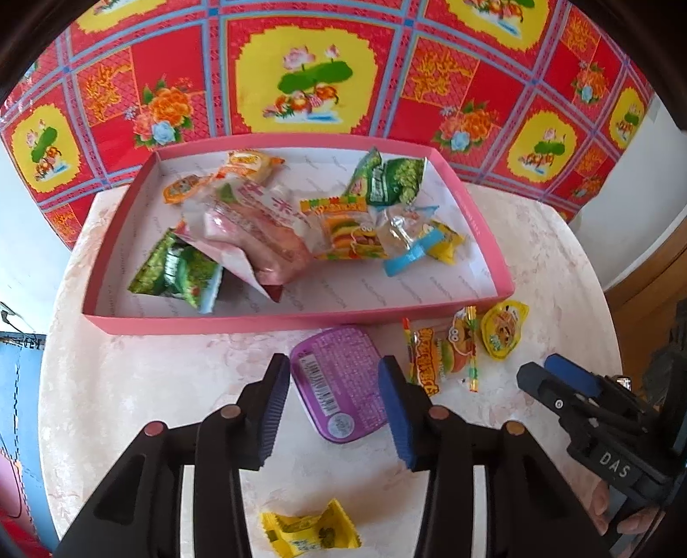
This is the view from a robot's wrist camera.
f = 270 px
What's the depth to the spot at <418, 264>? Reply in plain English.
The spot at <418, 264> appears at a camera distance of 19.2 centimeters.
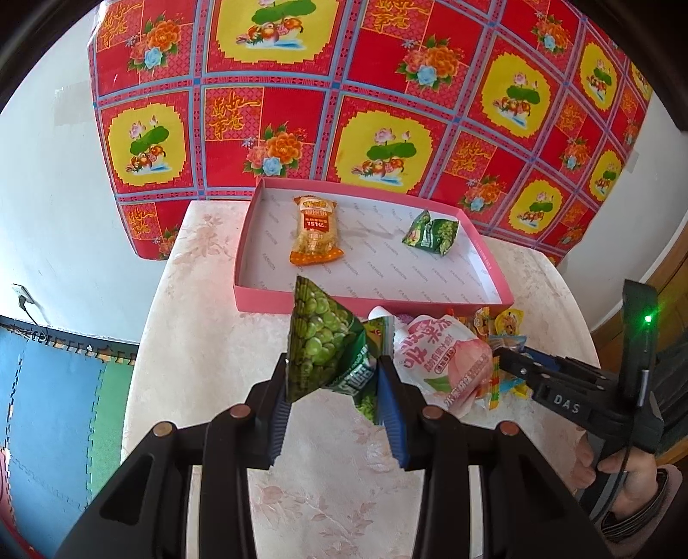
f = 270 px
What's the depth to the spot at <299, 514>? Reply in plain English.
The spot at <299, 514> appears at a camera distance of 12.2 centimeters.
